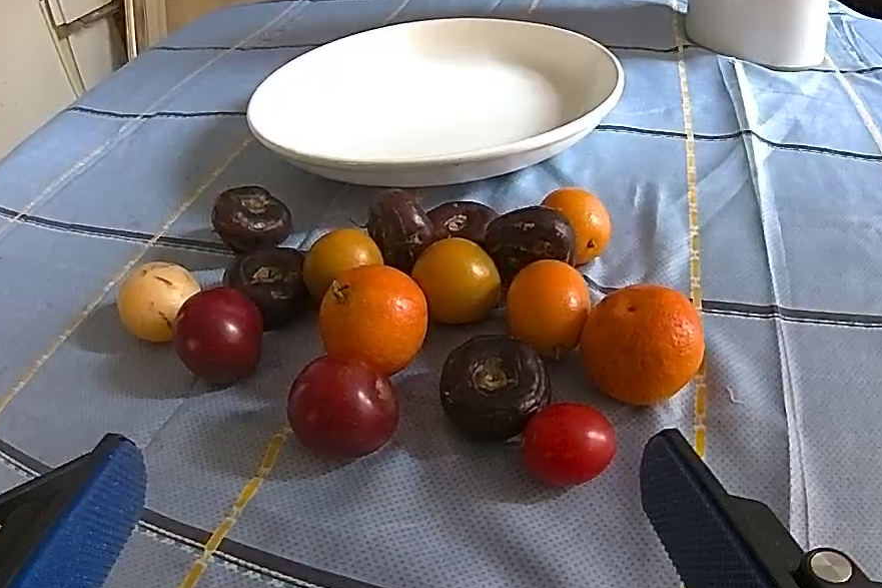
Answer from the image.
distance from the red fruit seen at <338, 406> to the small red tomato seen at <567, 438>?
7.7 cm
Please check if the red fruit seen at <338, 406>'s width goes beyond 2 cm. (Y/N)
Y
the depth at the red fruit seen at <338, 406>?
20.7 cm
